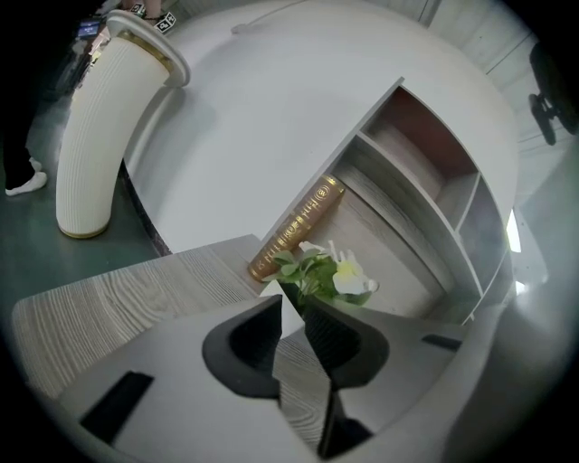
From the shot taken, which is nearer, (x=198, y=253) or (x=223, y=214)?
(x=198, y=253)

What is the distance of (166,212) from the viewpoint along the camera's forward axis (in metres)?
0.48

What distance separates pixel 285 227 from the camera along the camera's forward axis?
0.741 feet

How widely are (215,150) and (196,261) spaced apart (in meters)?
0.42

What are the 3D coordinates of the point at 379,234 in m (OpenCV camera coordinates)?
(0.247, 0.009, 0.345)

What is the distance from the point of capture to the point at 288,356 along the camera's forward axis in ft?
0.47

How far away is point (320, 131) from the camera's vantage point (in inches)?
13.52

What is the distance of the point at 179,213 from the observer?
46.3 cm

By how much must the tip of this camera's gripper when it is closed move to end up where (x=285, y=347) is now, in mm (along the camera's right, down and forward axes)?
(-16, 108, 45)

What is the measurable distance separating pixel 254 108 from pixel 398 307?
2.751 ft

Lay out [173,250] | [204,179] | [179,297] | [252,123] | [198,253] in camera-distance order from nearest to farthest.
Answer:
[179,297]
[198,253]
[252,123]
[204,179]
[173,250]

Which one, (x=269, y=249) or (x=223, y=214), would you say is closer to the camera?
(x=269, y=249)

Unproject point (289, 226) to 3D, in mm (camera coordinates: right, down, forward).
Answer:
(-2, -8, 223)

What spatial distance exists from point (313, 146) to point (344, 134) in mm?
100

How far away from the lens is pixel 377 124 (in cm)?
30.6

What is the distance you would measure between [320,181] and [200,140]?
0.53m

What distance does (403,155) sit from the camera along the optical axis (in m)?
0.31

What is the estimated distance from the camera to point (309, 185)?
22.7cm

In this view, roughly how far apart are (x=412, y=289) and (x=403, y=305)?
61 mm

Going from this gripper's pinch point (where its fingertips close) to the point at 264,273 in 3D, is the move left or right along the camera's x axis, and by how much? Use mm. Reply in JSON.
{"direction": "left", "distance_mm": 56}

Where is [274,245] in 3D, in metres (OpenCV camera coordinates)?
(-0.028, 0.024, 0.230)

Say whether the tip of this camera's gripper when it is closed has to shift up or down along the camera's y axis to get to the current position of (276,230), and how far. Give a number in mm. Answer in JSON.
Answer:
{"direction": "up", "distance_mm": 56}

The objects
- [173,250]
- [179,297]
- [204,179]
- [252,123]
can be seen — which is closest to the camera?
[179,297]

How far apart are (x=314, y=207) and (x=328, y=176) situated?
0.178 feet

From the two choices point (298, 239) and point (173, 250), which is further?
point (173, 250)

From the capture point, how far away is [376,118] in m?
0.30

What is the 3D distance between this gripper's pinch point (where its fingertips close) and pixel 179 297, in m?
0.13
